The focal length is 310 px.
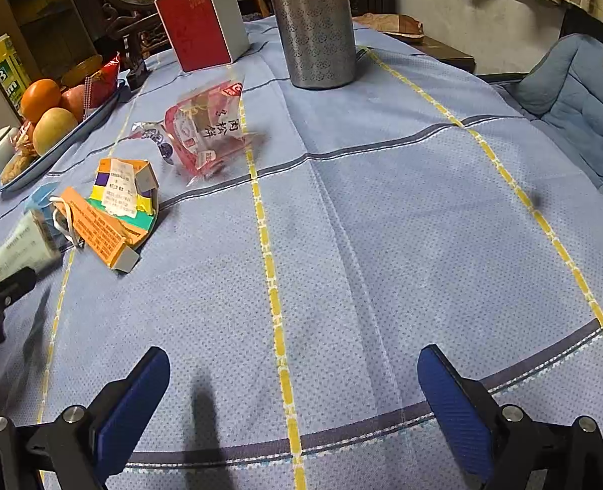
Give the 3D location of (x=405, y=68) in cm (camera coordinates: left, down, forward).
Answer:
(-10.7, -18.2, 26.6)

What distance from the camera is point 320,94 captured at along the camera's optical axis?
269 mm

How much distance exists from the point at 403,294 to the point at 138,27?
61.2 cm

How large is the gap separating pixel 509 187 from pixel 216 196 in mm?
188

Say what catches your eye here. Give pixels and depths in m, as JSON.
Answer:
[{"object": "red box", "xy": [198, 29], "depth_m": 0.354}]

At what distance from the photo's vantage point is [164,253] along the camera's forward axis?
175 millimetres

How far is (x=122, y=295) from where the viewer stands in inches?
6.33

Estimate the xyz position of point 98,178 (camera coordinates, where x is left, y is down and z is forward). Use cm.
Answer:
(17.7, -6.1, 22.5)

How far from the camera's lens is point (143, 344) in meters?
0.139

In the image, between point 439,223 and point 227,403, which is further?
point 439,223

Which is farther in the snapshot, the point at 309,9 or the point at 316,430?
the point at 309,9

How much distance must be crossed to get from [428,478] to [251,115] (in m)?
0.289

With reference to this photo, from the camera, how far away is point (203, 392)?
0.119m

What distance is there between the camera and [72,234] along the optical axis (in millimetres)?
184

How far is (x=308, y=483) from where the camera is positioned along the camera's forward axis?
90 millimetres

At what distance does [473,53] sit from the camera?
0.951m

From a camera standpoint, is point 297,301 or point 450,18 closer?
point 297,301

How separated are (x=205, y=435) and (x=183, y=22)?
0.492 meters
